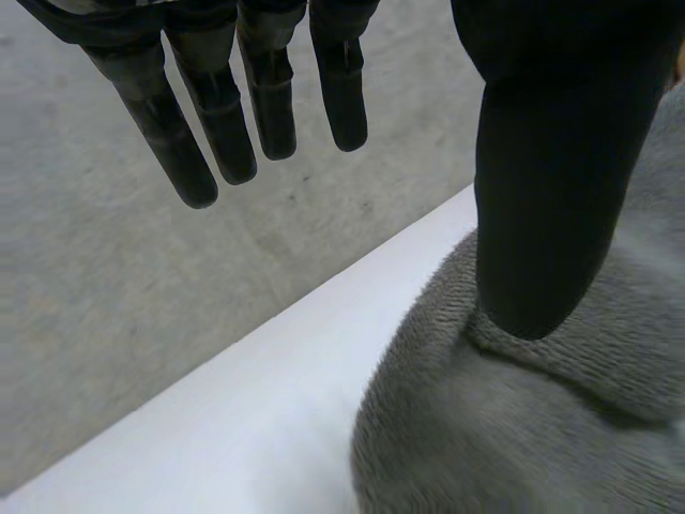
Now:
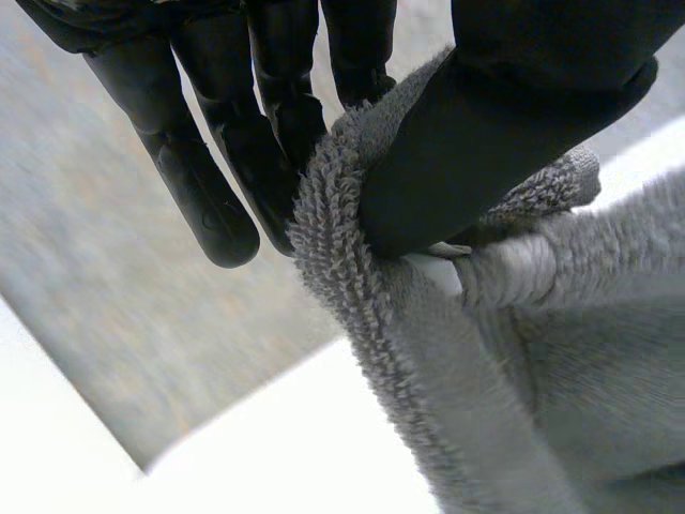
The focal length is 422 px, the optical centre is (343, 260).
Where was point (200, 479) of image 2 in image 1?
out of view
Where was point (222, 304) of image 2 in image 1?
[25, 345]
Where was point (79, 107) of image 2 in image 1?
out of view
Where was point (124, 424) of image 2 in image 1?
out of view
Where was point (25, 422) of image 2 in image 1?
out of view
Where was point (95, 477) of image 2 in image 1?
out of view
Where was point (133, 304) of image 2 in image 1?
out of view
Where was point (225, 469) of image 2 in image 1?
out of view
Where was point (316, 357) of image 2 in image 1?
[153, 400]
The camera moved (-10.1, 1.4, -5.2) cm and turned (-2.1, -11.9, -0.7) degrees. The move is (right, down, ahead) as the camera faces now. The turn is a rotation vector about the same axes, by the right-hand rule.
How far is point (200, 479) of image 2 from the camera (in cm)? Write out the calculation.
In image 1: out of view, so can't triangulate
Estimated depth ≈ 54.3 cm
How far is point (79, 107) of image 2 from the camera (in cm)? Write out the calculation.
In image 1: out of view, so can't triangulate
Estimated depth ≈ 59.2 cm
